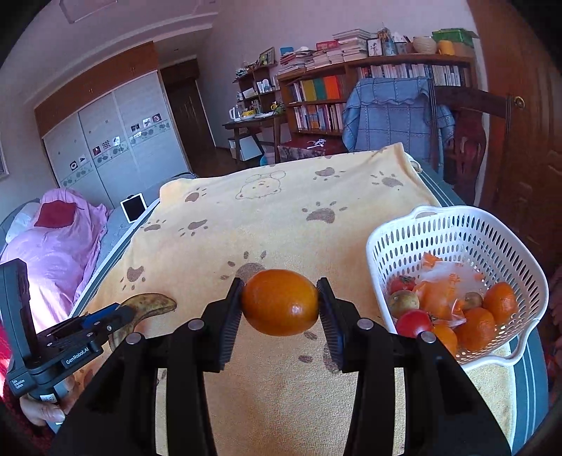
camera depth of the white perforated basket @ column 397, row 246 ... 20.7 cm.
the point at column 268, row 122 z-depth ... 183.1 cm.
the point at column 255, row 173 compared to the point at column 175, row 128, nearer ... The point at column 255, row 173.
lens-to-point at column 186, row 120 distance ... 454.2 cm.
the point at column 186, row 120 to the white perforated basket @ column 397, row 246 straight line ... 565.9 cm.
the point at column 398, row 285 range from camera ... 18.9 cm.
camera-to-point at column 231, row 142 distance ... 313.6 cm.
the point at column 346, row 225 z-depth ... 31.0 cm.
